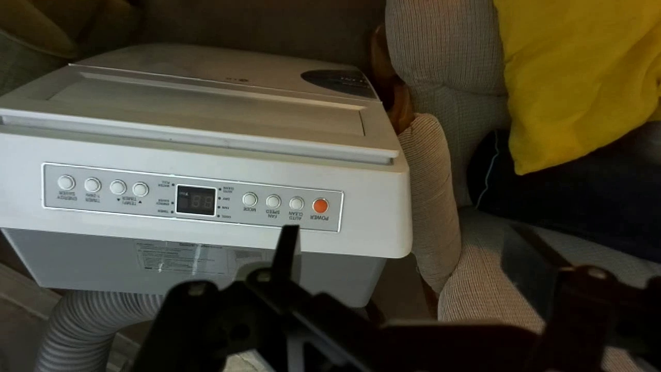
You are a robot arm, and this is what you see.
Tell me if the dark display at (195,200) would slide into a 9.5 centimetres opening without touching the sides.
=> yes
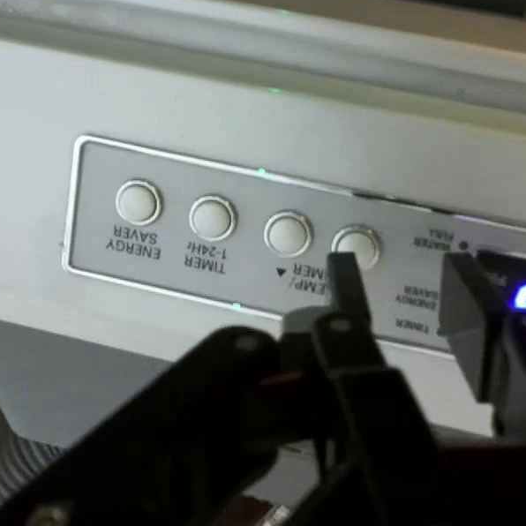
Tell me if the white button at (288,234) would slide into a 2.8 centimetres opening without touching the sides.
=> yes
